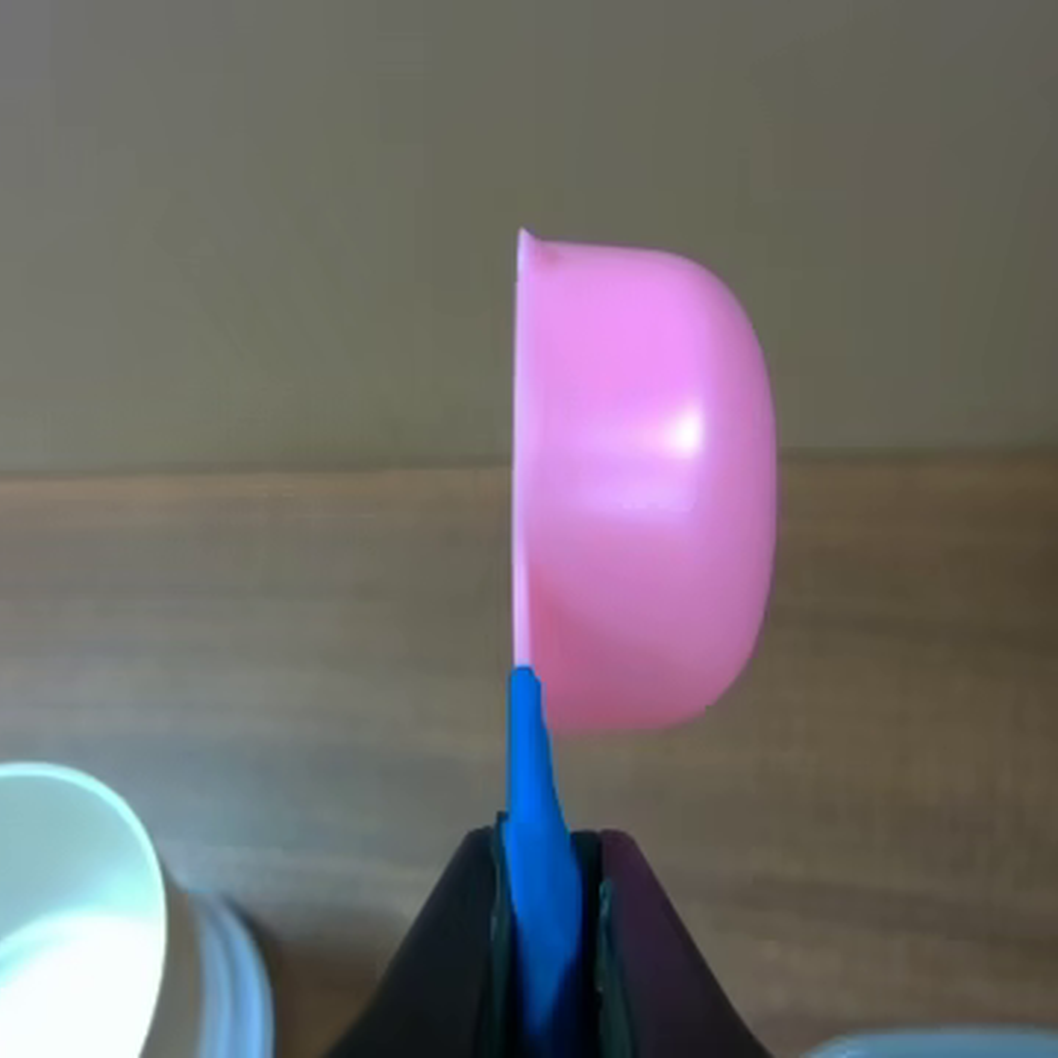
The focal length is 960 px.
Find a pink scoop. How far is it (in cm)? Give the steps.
Location: (639, 371)
Opposite edges: (516, 481), (774, 485)
Apparent span = √((774 - 516)² + (485 - 481)²) = 258 px
True span ≈ 3.2 cm
Depth = focal length × true span / apparent span = 960 × 3.2 / 258 = 11.9 cm
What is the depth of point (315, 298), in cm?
47.7
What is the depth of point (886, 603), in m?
0.433
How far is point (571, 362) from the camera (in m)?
0.112
